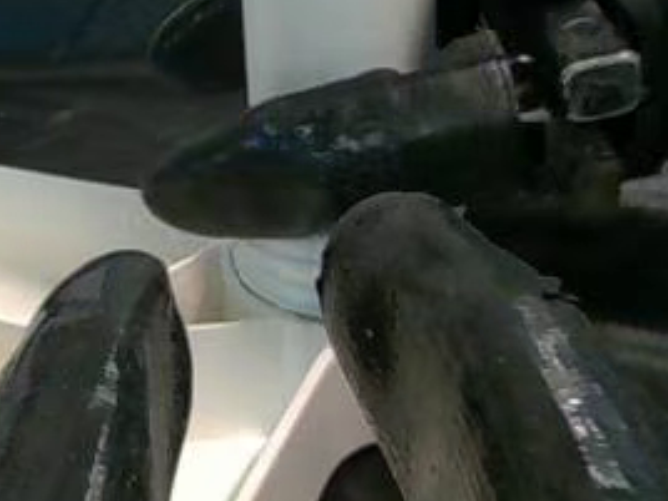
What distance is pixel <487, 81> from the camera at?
I'd estimate 17.4 cm.
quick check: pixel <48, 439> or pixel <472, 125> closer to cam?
Pixel <48, 439> is closer to the camera.
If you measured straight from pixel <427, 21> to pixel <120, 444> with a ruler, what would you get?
Roughly 13.6 cm.
